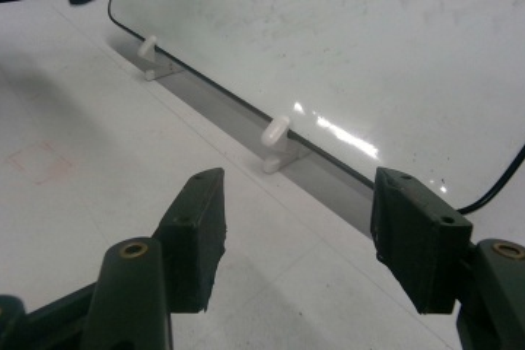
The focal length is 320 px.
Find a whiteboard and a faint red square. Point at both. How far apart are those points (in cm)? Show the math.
Whiteboard: pixel (417, 85), depth ≈ 17.1 cm
Faint red square: pixel (35, 161), depth ≈ 22.0 cm
Difference in the image plane ≈ 24.7 cm
Depth difference = 22.0 − 17.1 = 4.9 cm
Straight-line distance = √(difference in the image plane² + depth difference²) = √(24.7² + 4.9²) = 25.2 cm
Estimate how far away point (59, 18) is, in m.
0.404
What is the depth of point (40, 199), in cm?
19.5
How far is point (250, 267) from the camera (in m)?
0.167
